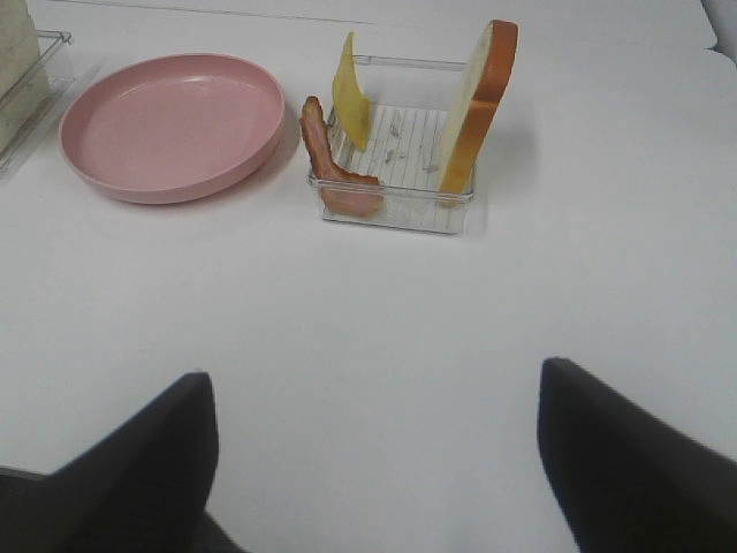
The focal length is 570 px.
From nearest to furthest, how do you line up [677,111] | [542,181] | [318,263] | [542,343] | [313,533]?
[313,533], [542,343], [318,263], [542,181], [677,111]

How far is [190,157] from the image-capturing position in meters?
0.535

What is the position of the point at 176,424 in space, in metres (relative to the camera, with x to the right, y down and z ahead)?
(-0.032, 0.028, 0.097)

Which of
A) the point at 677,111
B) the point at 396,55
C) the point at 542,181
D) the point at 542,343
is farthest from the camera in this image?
the point at 396,55

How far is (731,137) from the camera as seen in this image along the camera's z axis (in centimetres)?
55.6

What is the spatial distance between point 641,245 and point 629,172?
90 mm

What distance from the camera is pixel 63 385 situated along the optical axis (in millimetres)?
393

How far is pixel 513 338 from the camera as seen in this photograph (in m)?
0.412

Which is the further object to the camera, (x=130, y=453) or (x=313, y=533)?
(x=313, y=533)

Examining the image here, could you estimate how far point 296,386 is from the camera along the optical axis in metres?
0.389

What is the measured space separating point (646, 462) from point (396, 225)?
15.95 inches

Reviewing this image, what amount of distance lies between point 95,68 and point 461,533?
0.595m

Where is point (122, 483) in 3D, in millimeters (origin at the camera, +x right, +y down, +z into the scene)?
(-33, 31, 78)

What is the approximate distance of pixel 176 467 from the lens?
0.318 ft

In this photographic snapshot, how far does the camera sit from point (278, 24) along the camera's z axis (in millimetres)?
698

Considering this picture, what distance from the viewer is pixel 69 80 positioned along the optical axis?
62.6 centimetres

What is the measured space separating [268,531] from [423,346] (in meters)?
0.154

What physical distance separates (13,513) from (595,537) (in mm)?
87

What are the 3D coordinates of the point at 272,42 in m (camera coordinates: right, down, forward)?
(-0.112, -0.249, 0.673)

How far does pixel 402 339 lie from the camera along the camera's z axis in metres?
0.412

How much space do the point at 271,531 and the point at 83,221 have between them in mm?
307

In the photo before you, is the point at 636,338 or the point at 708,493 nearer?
the point at 708,493

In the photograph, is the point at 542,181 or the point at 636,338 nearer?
the point at 636,338
